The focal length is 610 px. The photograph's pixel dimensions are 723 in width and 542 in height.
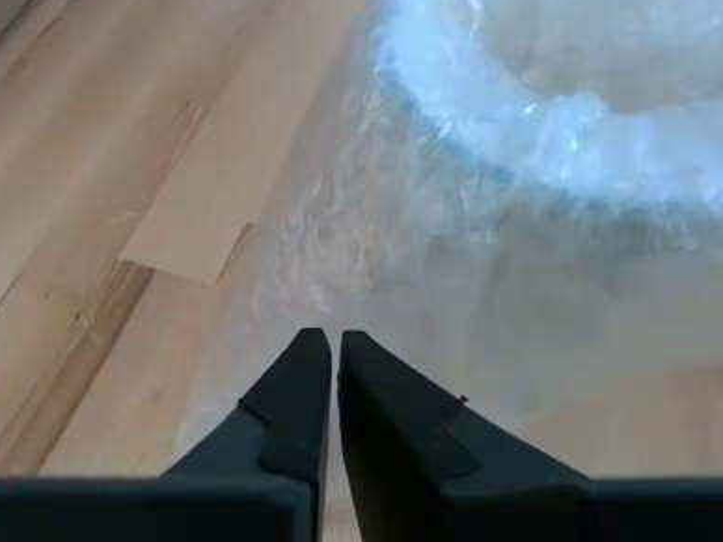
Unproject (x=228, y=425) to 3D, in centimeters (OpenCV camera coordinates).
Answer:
(-1.5, 1.8, 6.8)

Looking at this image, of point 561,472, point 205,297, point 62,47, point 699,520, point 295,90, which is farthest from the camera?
point 62,47

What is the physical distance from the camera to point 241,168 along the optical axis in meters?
0.251

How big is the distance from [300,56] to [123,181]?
0.104m

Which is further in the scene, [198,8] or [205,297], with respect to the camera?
[198,8]

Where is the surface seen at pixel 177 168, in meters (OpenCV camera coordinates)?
(-0.080, -0.045, 0.254)

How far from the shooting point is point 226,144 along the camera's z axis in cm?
25.9

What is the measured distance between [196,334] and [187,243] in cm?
4.1

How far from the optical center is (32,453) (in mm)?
190

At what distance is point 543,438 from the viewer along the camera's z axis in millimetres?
186

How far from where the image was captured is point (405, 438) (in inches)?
2.70

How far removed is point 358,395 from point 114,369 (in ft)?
0.490

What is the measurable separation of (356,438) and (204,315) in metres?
0.139

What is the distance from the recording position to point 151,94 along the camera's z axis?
281mm

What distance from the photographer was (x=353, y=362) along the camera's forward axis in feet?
0.296

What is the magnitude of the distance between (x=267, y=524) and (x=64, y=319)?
0.696ft

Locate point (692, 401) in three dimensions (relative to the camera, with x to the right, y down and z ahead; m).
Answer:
(0.095, 0.038, 0.189)

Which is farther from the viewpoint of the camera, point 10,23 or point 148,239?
point 10,23

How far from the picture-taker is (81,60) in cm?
30.1

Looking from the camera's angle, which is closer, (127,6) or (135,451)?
(135,451)

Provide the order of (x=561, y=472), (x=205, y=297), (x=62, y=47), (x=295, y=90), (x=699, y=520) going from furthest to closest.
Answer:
(x=62, y=47) > (x=295, y=90) > (x=205, y=297) > (x=561, y=472) > (x=699, y=520)

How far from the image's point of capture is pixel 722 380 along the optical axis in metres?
0.192

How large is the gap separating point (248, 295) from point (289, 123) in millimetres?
87
